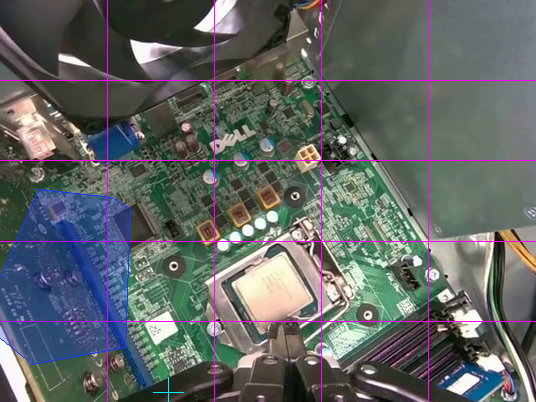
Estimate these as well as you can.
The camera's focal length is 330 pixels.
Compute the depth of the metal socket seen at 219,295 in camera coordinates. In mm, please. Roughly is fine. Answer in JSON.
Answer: {"result_mm": 171}
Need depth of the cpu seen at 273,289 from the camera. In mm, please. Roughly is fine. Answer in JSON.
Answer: {"result_mm": 172}
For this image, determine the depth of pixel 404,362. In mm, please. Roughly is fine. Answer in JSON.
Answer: {"result_mm": 172}
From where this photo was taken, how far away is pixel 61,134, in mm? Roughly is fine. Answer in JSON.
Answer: {"result_mm": 174}
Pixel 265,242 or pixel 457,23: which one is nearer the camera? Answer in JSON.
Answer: {"result": "pixel 457,23"}
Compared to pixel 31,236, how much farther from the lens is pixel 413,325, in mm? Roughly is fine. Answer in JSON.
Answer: {"result_mm": 40}
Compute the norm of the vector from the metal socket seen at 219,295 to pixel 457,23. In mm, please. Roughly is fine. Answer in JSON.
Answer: {"result_mm": 154}
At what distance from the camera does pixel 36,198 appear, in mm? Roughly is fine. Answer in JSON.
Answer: {"result_mm": 157}
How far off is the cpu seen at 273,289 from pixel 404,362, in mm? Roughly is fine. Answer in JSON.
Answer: {"result_mm": 79}
